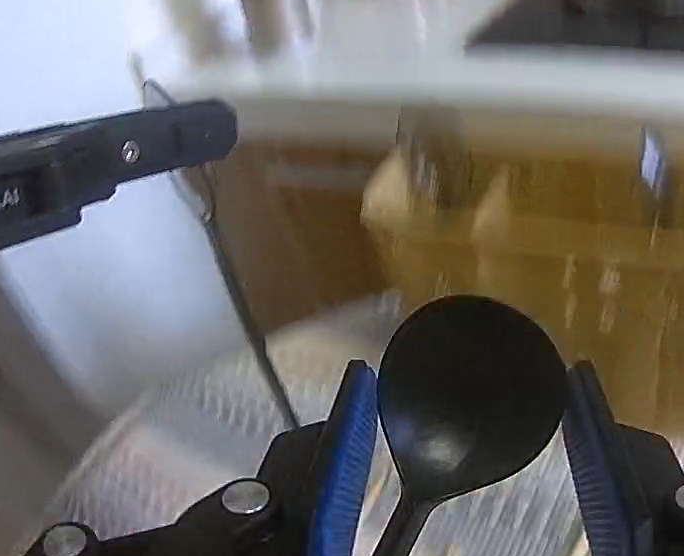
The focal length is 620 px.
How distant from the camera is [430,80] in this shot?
48.0cm

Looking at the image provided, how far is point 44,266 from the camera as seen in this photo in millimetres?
575

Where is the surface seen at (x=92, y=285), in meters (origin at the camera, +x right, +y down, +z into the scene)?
(-0.274, 0.011, 0.633)

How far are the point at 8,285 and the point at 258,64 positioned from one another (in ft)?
1.122

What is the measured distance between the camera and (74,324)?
61.7 centimetres

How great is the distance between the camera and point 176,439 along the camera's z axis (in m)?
0.419

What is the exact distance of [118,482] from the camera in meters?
0.403

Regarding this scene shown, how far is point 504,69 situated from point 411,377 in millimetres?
414

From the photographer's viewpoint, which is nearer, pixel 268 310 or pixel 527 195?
pixel 527 195

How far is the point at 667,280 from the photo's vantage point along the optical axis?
232 millimetres

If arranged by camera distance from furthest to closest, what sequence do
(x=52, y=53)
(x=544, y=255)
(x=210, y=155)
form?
1. (x=52, y=53)
2. (x=544, y=255)
3. (x=210, y=155)

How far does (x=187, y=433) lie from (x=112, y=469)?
6.6 cm

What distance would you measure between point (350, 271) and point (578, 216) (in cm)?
39.0

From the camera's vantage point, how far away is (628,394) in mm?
297

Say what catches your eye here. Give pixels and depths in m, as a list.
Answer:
- black plastic spoon (472, 400): 0.114 m
- yellow slotted plastic utensil basket (577, 275): 0.255 m

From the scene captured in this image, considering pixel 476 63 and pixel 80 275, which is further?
pixel 80 275

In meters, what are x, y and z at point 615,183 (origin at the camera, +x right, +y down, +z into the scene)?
(0.140, -0.048, 0.292)

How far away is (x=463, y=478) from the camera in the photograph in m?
0.110
